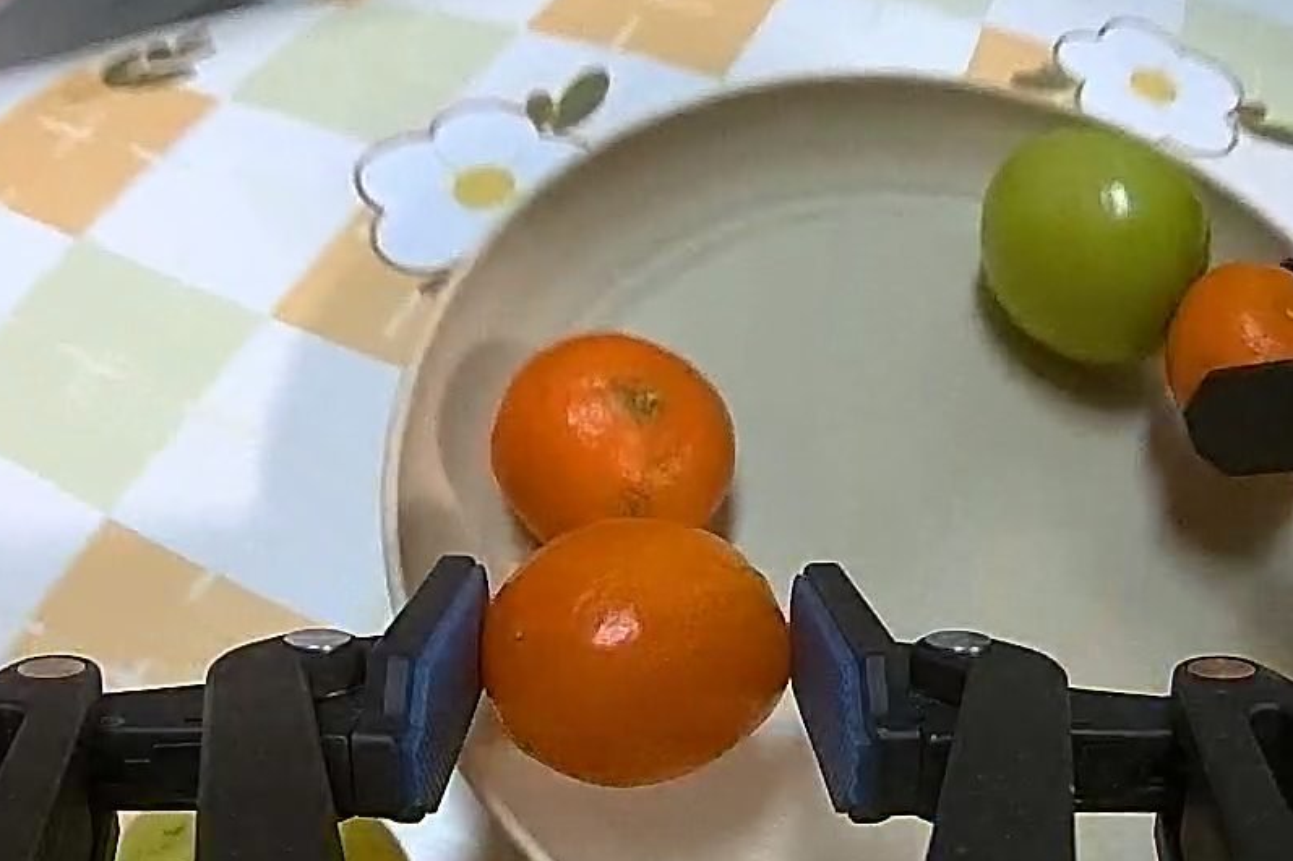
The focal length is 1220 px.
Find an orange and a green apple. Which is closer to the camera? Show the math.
Orange: at (635, 642), depth ≈ 13.8 cm
Green apple: at (1094, 234), depth ≈ 21.8 cm
Depths: 13.8 < 21.8
Closer: orange
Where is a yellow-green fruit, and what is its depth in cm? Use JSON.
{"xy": [156, 855], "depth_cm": 13.9}
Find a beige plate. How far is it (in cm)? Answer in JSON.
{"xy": [787, 234], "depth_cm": 25.6}
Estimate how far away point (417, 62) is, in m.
0.306
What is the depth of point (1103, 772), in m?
0.095
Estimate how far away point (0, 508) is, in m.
0.215
